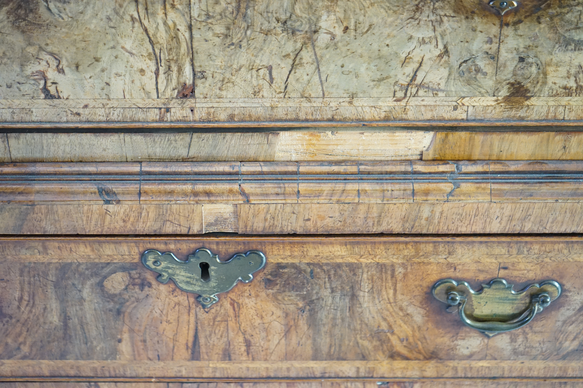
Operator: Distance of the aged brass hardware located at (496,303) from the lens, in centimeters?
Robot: Somewhere near 41.5 cm.
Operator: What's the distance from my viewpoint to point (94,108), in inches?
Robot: Looks like 14.3 in.
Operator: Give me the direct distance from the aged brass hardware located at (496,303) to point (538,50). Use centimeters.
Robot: Somewhere around 20.4 cm.
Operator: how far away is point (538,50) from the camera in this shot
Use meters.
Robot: Looks like 0.360 m.
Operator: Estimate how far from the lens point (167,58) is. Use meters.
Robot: Looks like 0.364 m.
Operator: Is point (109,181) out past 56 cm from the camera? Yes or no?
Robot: No.
